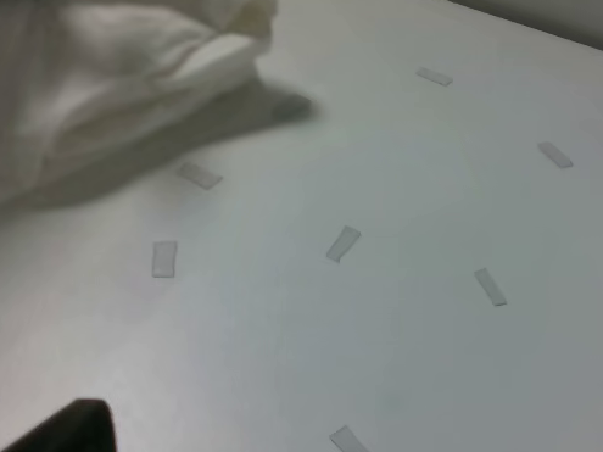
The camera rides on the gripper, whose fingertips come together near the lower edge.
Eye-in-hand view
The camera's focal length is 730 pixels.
Question: what's the side-to-side gap from the fingers to the shirt @ [96, 51]
(Unit: centimeters) No need to be exact. Just the number. Use signs: + is right.
Answer: -16

Question: After going 20 cm forward, am I still short of the shirt @ [96, 51]?
Answer: yes

